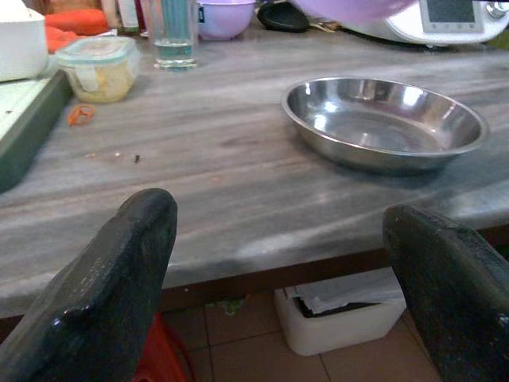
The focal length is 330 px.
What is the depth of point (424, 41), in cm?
56.1
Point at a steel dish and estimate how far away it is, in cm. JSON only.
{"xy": [386, 119], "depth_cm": 30.0}
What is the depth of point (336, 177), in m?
0.23
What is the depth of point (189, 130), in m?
0.29
